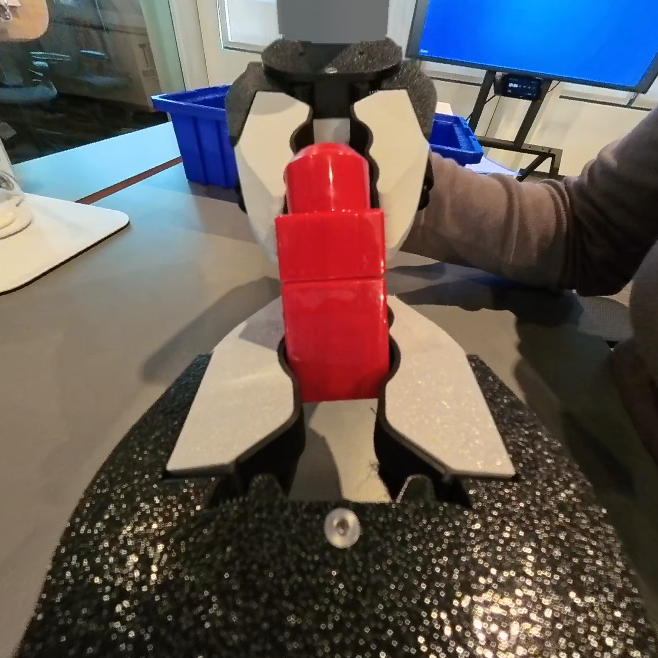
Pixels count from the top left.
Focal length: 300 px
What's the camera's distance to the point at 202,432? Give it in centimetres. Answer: 7.1 centimetres
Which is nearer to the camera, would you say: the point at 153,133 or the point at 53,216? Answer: the point at 53,216
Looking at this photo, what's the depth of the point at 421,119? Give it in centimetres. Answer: 12.5 centimetres
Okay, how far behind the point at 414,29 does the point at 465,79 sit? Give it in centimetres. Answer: 103.8 centimetres
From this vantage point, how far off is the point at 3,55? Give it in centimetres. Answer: 225.3 centimetres
